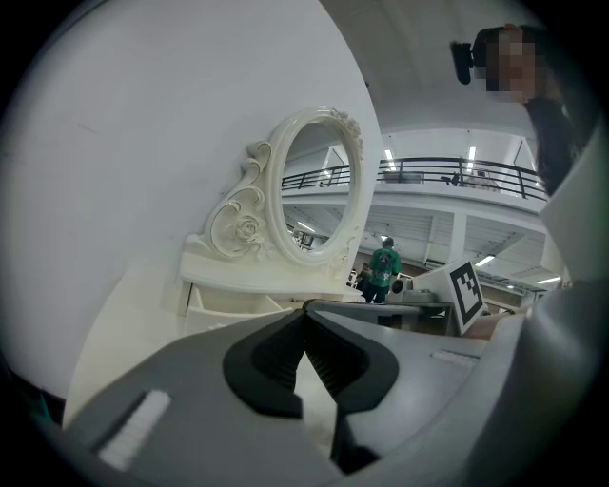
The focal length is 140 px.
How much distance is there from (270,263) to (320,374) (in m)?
0.36

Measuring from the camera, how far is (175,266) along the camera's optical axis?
27.1 centimetres

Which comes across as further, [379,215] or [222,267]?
[379,215]

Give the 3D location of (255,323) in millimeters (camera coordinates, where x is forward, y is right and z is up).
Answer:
(81, -31, -52)

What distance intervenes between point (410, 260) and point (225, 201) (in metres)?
6.29

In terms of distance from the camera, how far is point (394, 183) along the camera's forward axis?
3032 mm

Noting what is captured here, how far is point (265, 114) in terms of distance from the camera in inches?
13.53

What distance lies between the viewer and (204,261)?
288mm

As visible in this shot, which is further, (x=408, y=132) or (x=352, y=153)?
(x=408, y=132)

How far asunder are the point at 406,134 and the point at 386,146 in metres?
0.68

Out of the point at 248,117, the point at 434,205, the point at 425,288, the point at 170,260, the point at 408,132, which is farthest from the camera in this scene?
the point at 408,132

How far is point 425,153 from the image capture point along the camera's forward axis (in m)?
2.69

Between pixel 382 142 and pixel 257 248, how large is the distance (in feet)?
4.53

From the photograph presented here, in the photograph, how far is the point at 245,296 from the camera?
25.9cm

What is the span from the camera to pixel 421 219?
2.97 meters

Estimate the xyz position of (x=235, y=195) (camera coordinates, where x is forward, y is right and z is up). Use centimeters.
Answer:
(31.6, -16.3, 11.4)

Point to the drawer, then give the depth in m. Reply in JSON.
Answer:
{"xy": [233, 303], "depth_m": 0.246}

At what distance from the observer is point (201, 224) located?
0.998 ft
